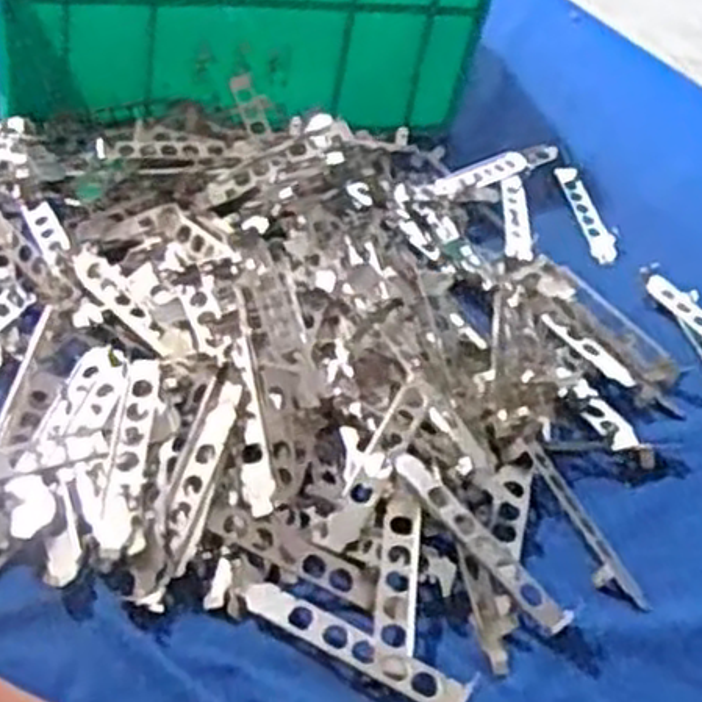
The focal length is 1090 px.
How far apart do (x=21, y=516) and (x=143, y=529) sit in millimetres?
64

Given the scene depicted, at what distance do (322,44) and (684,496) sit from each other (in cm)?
45.5

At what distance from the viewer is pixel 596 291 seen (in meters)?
0.812

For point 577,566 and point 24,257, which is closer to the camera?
point 577,566

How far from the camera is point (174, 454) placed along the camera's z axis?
590mm

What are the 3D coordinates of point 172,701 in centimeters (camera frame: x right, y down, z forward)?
(-8.3, 15.9, 50.8)

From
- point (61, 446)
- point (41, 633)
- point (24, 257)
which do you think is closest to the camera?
point (41, 633)

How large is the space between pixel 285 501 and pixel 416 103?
1.574ft

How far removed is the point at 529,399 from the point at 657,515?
9.7 centimetres

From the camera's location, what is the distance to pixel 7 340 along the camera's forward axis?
0.660 metres

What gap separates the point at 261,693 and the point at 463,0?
601 millimetres

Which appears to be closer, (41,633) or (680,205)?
(41,633)

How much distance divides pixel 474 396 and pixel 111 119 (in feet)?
1.305

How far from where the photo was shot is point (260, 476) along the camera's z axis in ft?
1.938

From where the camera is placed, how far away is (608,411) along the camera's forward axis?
708 mm

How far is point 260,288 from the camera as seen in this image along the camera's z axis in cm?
67.5

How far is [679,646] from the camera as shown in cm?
59.6

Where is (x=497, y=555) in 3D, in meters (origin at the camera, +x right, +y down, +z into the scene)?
(0.077, 0.108, 0.603)

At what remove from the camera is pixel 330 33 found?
2.885ft

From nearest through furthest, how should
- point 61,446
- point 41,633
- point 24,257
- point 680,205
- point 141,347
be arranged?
point 41,633
point 61,446
point 141,347
point 24,257
point 680,205

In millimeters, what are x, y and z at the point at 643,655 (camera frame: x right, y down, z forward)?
(147, 153, 588)

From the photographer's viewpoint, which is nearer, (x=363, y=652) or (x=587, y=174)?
(x=363, y=652)

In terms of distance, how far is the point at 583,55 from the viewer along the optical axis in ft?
3.913
